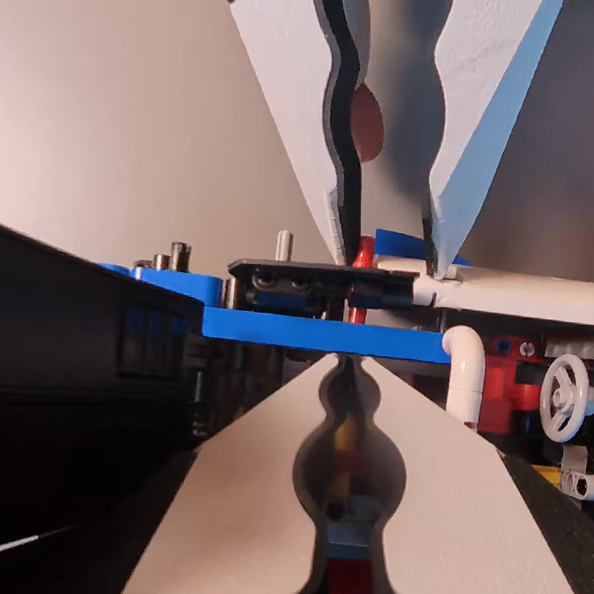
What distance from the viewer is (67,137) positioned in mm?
203

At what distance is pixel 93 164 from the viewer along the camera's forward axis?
7.90 inches

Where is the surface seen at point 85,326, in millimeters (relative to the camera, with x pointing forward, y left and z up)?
(97, 35, -7)

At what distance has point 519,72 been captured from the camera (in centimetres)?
11.7

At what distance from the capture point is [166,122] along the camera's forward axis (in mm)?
203

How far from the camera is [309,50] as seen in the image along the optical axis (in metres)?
0.130

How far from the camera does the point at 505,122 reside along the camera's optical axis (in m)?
0.122

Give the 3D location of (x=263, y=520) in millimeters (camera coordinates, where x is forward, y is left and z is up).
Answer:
(78, 5, -35)

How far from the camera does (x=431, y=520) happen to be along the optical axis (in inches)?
2.95

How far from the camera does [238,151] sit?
0.658 ft

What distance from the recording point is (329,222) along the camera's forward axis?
0.463 ft

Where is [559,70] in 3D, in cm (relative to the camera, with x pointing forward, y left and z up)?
(20.3, -9.7, 7.8)
